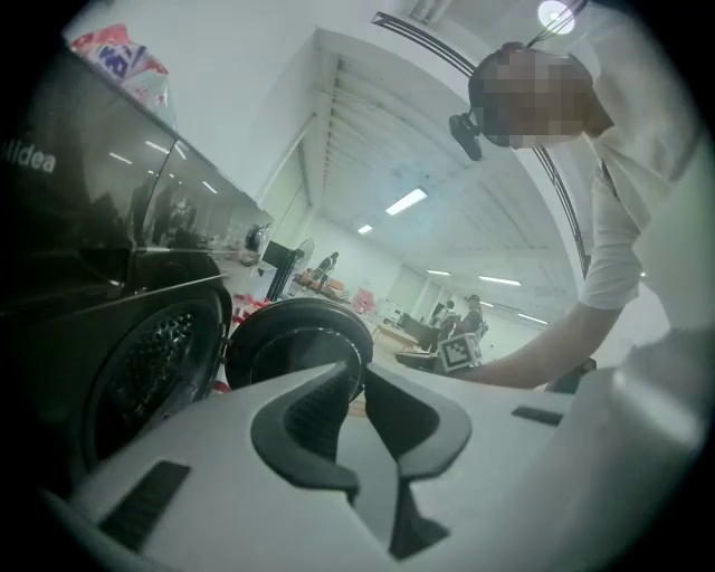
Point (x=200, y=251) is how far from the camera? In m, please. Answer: 0.170 m.
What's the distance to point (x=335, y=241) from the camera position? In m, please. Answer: 5.811 m.
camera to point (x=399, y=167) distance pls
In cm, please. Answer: 230.4 cm.
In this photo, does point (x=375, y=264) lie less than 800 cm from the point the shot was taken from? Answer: Yes.
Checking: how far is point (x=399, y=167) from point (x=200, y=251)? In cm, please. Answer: 290.1 cm.
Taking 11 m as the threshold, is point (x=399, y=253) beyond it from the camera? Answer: No.
